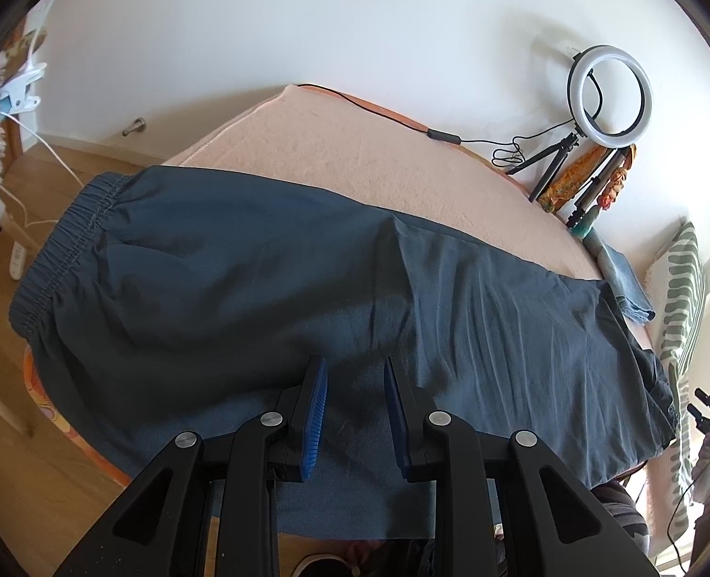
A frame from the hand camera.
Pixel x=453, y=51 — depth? ~39.8 centimetres
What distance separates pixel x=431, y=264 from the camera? ~19.1 centimetres
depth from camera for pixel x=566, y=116 ~43.2 centimetres
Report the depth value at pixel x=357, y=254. ~17.1 centimetres
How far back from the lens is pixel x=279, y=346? ~11.8 centimetres
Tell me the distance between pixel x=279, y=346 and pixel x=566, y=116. ~73.9 centimetres
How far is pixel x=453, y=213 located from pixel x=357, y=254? ~16.9 centimetres
